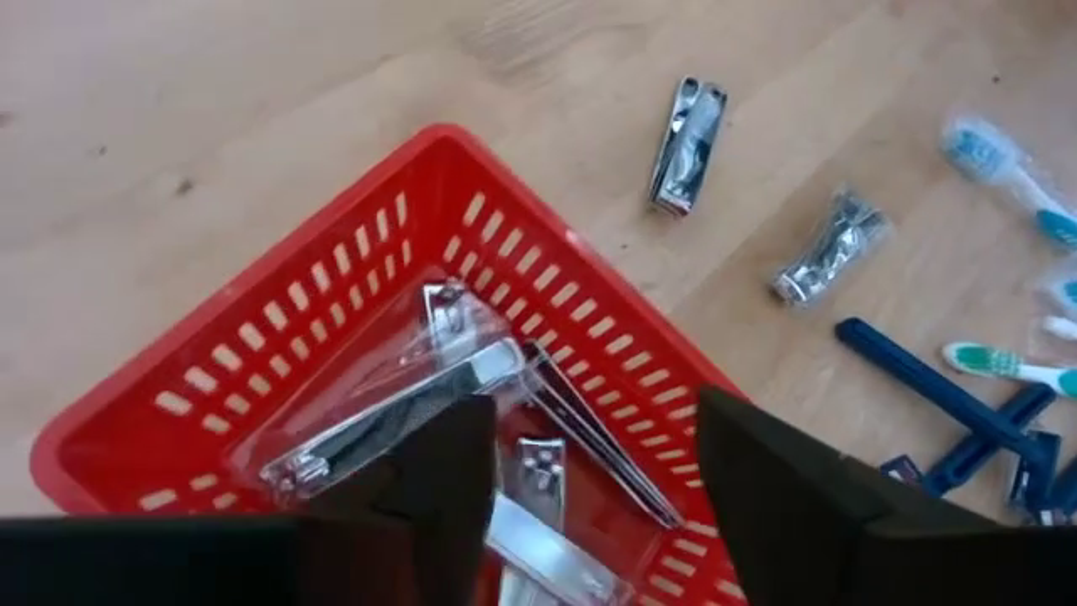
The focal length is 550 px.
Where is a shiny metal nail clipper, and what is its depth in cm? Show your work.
Position in the image: (700, 100)
Edges: (663, 140), (710, 153)
Size in the image = sqrt((710 - 663)^2 + (153 - 140)^2) = 49 px
Actual size ≈ 2.1 cm
Distance from the camera = focal length * actual size / size in the image = 550 * 2.1 / 49 = 23.6 cm
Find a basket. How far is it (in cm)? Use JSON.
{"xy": [440, 211], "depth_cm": 15.8}
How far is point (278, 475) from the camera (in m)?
0.15
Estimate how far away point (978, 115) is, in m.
0.31
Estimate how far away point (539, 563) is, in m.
0.15
